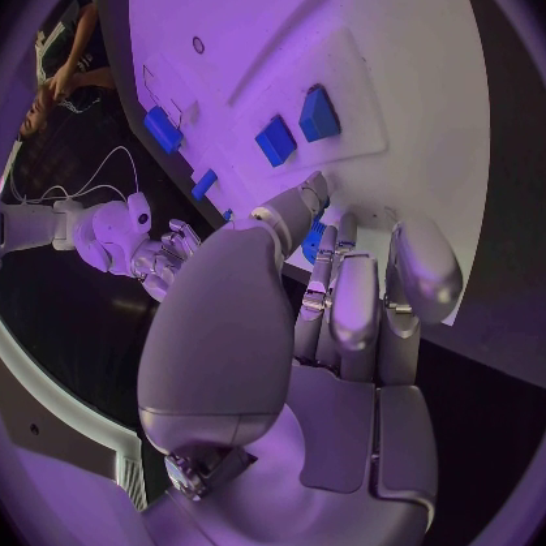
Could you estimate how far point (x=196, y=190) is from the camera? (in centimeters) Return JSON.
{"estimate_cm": 22.5}
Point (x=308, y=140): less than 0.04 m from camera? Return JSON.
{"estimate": false}
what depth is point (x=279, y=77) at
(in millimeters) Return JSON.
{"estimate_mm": 87}
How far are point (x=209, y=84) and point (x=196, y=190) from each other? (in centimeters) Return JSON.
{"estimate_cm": 12.1}
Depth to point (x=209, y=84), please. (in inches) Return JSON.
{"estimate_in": 4.9}
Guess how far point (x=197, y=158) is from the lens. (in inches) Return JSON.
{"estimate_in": 10.0}
